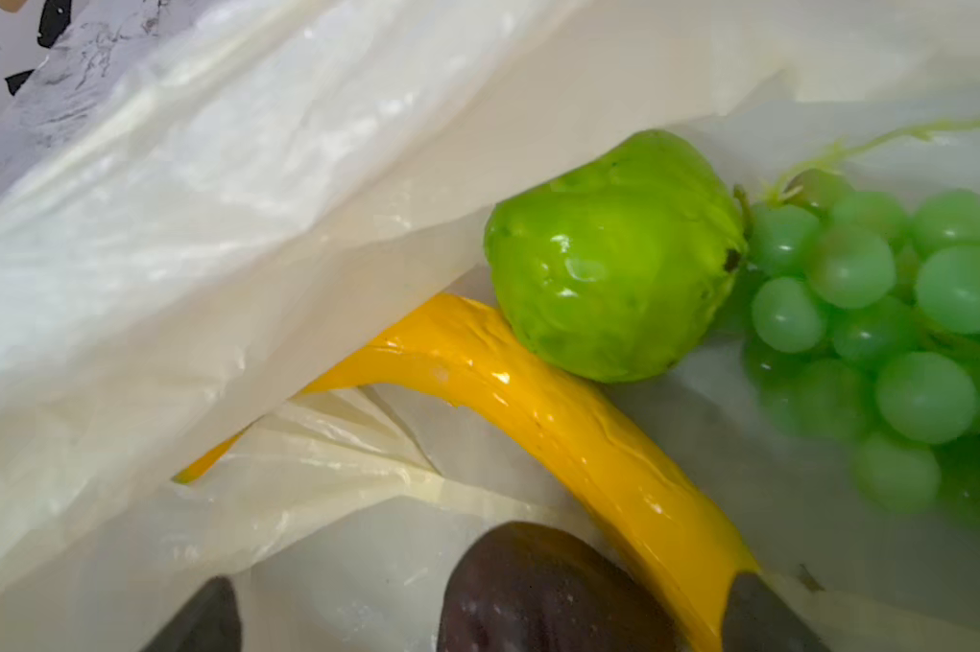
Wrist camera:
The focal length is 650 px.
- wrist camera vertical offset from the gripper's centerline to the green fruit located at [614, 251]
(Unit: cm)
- Up: 1.4 cm
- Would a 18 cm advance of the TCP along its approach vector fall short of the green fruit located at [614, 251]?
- No
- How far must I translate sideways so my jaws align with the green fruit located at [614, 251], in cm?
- Right: 3.2 cm
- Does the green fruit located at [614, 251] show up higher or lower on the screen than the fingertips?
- Higher
